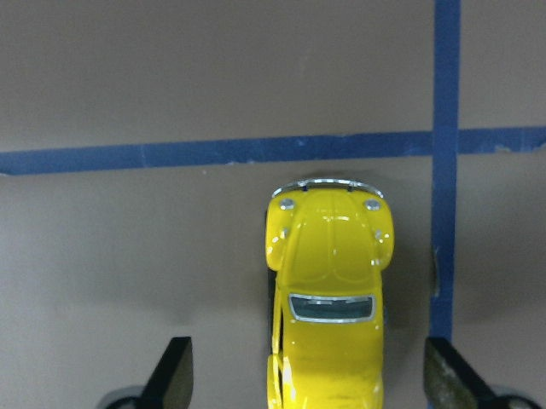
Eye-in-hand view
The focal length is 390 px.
<question>How far from the tips of my gripper is the yellow beetle car near x=329, y=282?
Options: 71 millimeters | 36 millimeters</question>
<answer>36 millimeters</answer>
